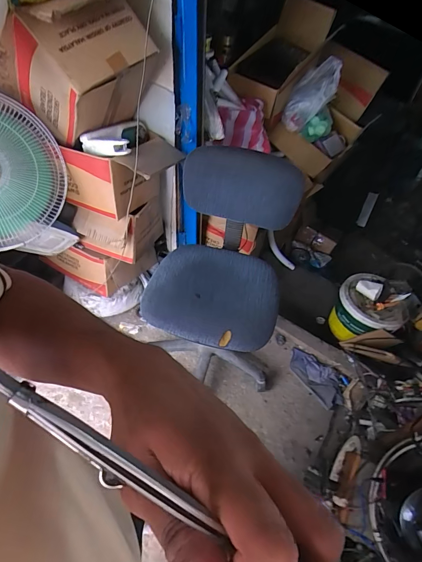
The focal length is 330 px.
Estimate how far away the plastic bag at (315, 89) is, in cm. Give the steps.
Edge pixels: (282, 122), (342, 62)
Actual span ~ 38.9 cm
Span in the image = sqrt((342 - 282)**2 + (122 - 62)**2) = 85 px
Depth = focal length * actual span / span in the image = 330 * 38.9 / 85 = 151.0 cm
